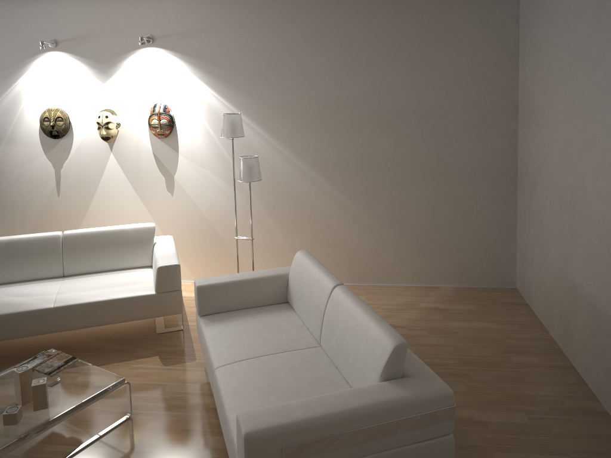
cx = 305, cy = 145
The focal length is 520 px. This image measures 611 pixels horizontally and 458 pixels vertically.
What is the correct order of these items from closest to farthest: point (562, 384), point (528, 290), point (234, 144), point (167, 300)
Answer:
point (562, 384)
point (167, 300)
point (528, 290)
point (234, 144)

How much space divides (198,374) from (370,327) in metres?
1.55

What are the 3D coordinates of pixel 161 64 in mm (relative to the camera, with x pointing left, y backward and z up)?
(1365, -4949, 771)

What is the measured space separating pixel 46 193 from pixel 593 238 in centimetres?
480

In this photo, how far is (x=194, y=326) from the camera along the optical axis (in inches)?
163

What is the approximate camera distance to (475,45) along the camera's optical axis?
458 centimetres

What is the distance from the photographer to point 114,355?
3720 millimetres

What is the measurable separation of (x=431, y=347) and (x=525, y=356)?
24.4 inches

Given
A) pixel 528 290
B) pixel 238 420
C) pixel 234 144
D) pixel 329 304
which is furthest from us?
pixel 234 144

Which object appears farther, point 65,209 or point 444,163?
point 65,209

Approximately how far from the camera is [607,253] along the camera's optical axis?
2895mm

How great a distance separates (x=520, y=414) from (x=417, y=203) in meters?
2.11

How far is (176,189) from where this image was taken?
5.06 meters

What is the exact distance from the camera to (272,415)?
202 centimetres

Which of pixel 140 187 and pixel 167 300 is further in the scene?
pixel 140 187

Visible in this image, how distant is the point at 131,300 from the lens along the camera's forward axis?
381 centimetres

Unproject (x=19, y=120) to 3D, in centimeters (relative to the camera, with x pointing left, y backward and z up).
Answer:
(284, -519, 25)

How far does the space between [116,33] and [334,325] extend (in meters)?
3.57

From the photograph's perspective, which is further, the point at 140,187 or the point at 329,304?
the point at 140,187

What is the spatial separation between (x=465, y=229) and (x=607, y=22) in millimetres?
2392

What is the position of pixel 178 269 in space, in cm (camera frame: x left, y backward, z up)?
(94, -389, -93)

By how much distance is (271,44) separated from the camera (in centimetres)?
480

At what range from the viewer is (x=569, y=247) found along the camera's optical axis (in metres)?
3.45
